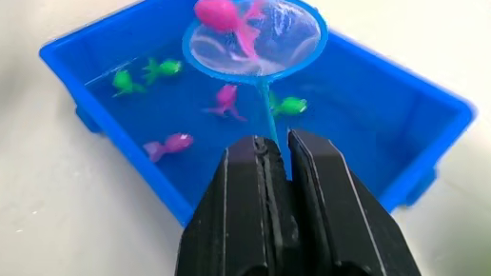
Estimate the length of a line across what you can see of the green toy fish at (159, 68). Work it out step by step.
Real size ≈ 3.3 cm
Edges: (145, 74), (176, 61)
Size in the image = sqrt((176 - 145)^2 + (74 - 61)^2) = 34 px
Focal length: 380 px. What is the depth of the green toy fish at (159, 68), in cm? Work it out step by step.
Distance = focal length * real size / size in the image = 380 * 3.3 / 34 = 36.9 cm
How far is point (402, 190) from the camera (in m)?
0.214
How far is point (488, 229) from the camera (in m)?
0.253
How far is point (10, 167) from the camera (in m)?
0.320
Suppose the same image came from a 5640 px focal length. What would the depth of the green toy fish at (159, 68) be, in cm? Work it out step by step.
Distance = focal length * real size / size in the image = 5640 * 3.3 / 34 = 547.4 cm
